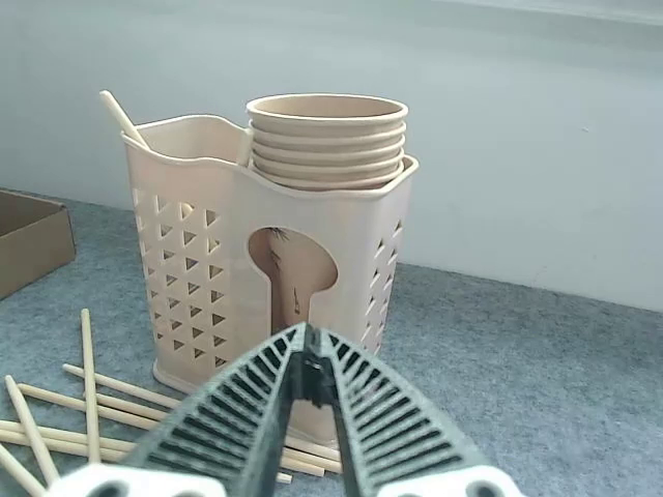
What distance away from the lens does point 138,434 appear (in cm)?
26.6

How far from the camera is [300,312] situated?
0.790ft

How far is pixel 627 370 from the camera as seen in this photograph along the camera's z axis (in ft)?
1.189

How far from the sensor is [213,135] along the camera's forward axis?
0.297 meters

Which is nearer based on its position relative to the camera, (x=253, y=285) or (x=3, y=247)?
(x=253, y=285)

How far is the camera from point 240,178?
21.2 cm

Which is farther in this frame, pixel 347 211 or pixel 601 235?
pixel 601 235

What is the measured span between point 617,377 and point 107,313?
39.4 centimetres

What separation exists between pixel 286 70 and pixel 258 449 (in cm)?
40.9

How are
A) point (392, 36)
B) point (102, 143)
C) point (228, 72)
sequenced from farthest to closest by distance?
point (102, 143) > point (228, 72) > point (392, 36)

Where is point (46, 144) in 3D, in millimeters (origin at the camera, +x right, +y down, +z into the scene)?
(-341, -120, 537)

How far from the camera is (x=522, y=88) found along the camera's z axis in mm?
397

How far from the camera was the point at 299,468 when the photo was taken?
0.828 feet

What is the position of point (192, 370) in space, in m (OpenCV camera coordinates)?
(-0.094, 0.076, 0.291)

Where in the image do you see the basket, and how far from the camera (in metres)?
[197,249], 0.245 metres

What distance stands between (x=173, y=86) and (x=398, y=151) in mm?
345

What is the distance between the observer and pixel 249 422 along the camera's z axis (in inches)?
3.68

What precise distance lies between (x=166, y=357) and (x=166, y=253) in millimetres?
79
